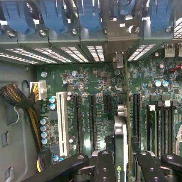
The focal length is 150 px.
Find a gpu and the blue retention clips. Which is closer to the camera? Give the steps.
Gpu: at (121, 129), depth: about 13.5 cm
Blue retention clips: at (89, 15), depth: about 8.4 cm
Compare the depths: 8.4 < 13.5
Answer: blue retention clips
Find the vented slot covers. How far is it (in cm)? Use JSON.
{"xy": [68, 53], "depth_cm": 13.5}
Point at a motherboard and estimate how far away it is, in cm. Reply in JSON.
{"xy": [87, 79], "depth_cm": 20.7}
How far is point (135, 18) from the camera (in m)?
0.096
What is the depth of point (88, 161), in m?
0.096
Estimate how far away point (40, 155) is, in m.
0.190
